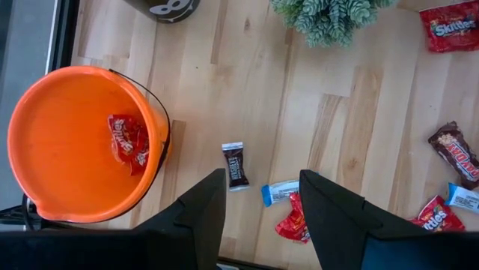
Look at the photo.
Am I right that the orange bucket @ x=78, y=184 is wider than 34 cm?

no

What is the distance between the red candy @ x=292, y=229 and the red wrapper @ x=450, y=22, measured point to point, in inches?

14.8 in

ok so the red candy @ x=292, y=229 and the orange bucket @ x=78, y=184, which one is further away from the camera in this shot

the red candy

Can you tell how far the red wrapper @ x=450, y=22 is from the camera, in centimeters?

34.6 cm

